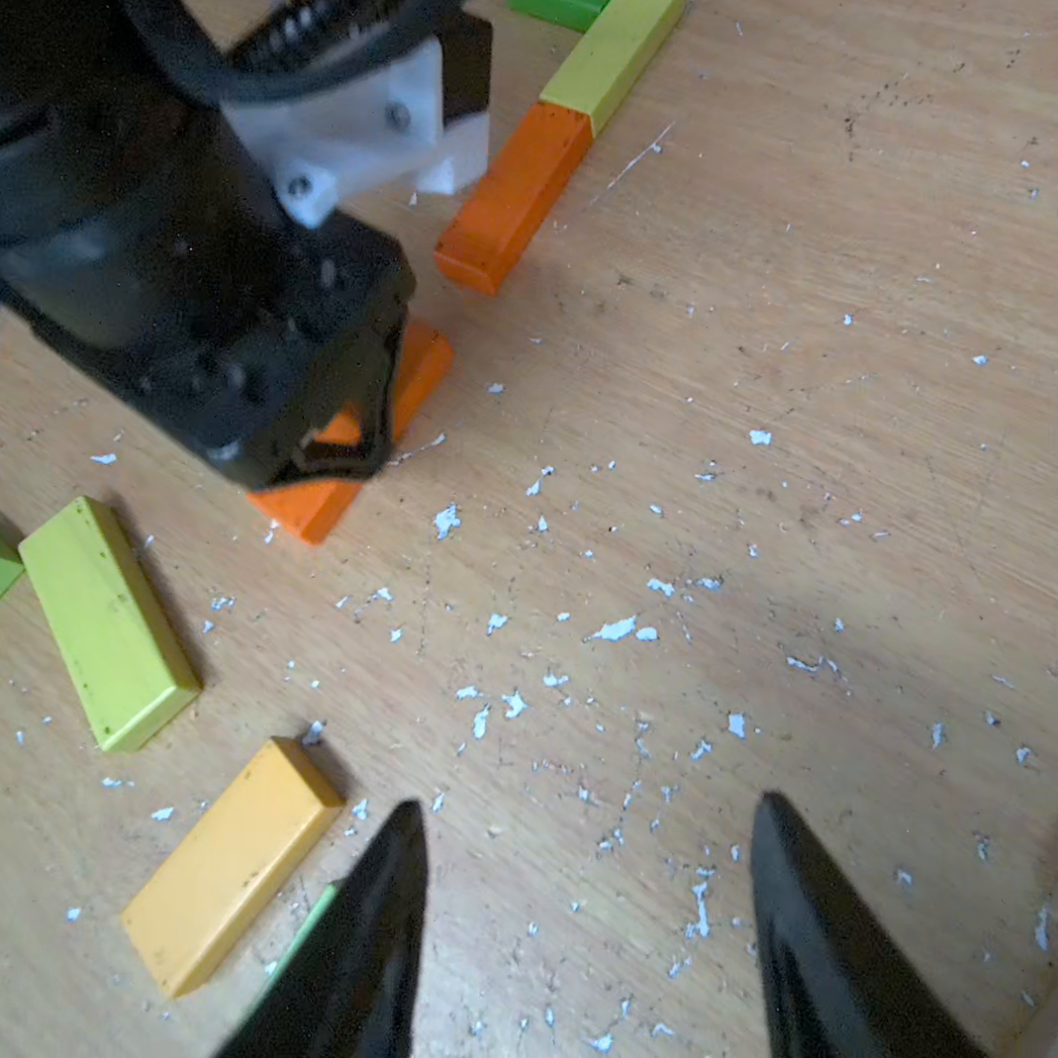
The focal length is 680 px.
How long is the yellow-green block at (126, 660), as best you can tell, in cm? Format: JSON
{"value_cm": 8.8}
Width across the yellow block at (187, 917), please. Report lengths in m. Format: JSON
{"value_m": 0.031}
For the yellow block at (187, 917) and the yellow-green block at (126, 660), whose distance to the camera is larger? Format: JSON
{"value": "yellow-green block"}
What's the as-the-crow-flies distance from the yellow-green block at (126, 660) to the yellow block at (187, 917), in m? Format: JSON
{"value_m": 0.079}
